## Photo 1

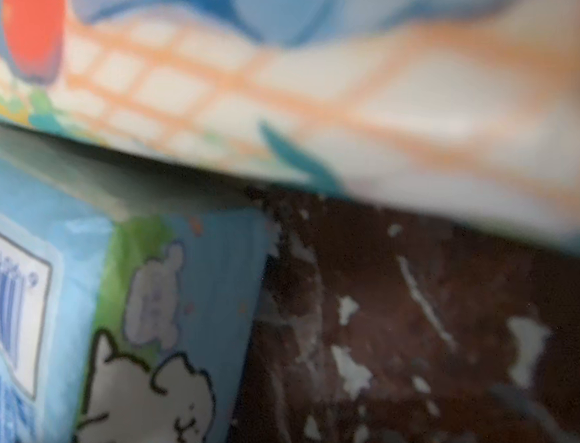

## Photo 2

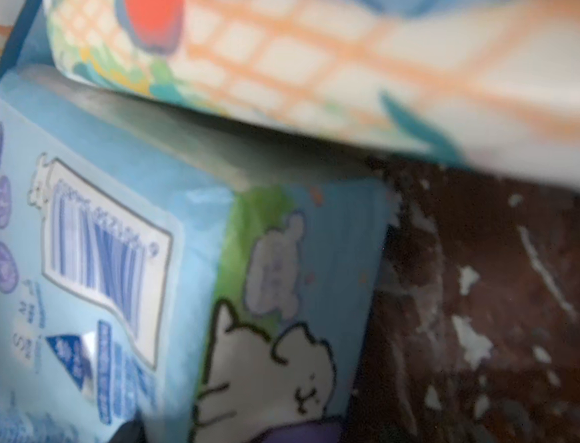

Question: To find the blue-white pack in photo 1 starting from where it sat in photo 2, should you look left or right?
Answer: Left

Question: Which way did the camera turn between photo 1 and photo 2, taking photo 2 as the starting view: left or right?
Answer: Right

